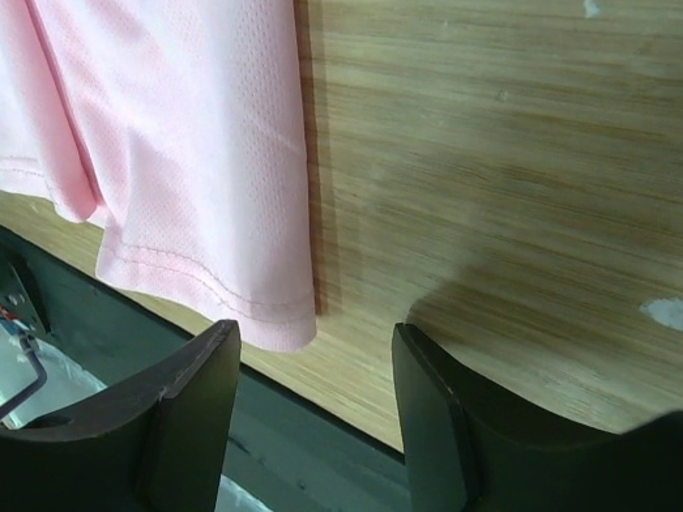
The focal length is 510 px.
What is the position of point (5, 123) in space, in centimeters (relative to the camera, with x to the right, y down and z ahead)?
(-16.0, -6.3, 23.8)

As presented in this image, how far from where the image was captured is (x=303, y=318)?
6.24 inches

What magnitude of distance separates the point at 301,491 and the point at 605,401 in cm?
16.9

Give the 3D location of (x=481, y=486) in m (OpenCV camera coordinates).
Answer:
(0.019, 0.031, 0.069)

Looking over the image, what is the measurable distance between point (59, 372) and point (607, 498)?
474mm

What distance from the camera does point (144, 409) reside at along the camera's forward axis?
0.08m

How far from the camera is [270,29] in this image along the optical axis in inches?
4.59

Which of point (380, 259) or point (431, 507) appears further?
point (380, 259)

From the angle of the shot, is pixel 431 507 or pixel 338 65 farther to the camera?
pixel 338 65

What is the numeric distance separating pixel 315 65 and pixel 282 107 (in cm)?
1.3

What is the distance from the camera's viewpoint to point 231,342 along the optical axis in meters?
0.14

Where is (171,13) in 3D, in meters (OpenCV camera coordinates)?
(-0.046, -0.065, 0.138)

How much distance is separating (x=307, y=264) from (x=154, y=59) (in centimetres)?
7.7

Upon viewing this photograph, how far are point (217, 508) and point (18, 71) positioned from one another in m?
0.29

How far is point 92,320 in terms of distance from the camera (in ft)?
1.02

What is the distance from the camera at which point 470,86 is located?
105 mm

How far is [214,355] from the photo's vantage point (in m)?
0.12

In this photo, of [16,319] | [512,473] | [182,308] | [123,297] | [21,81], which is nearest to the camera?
[512,473]

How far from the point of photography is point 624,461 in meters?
0.04

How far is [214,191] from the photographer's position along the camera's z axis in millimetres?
153

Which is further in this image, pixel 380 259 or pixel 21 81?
pixel 21 81

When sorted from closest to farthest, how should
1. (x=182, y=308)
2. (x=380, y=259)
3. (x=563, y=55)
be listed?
1. (x=563, y=55)
2. (x=380, y=259)
3. (x=182, y=308)
